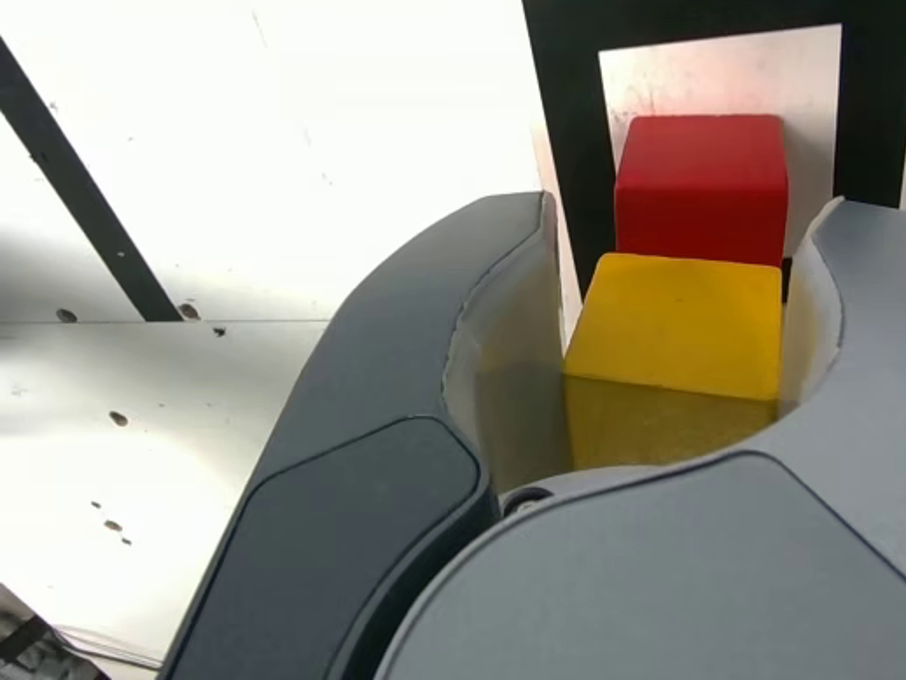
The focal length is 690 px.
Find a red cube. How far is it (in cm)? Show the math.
Position in the image: (700, 184)
Edges: (616, 189), (787, 189)
Span in pixels = 787 - 616 = 171 px
True span: about 3.9 cm
Distance from the camera = focal length * true span / span in pixels = 690 * 3.9 / 171 = 15.7 cm
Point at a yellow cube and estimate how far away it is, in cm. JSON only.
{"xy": [681, 326], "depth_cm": 12.8}
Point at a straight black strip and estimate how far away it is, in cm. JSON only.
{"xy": [70, 191], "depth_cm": 25.0}
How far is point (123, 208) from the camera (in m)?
0.249
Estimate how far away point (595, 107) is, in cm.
19.3
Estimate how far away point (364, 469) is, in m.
0.071
